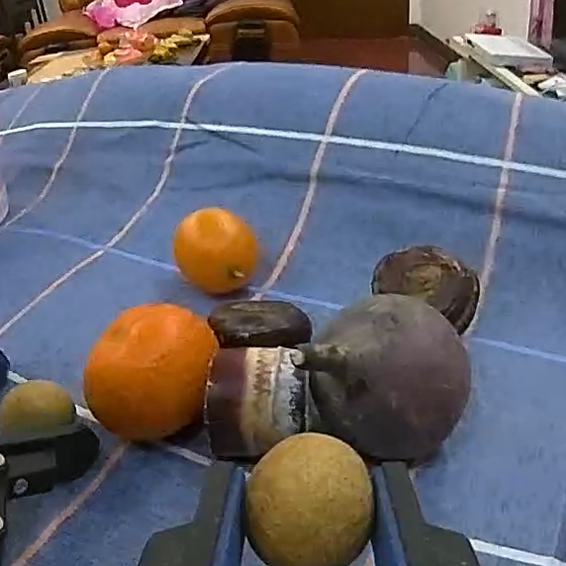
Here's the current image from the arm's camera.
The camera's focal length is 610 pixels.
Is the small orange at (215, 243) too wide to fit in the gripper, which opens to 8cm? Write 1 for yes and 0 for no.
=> 0
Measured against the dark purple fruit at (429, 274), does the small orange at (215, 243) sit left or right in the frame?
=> Left
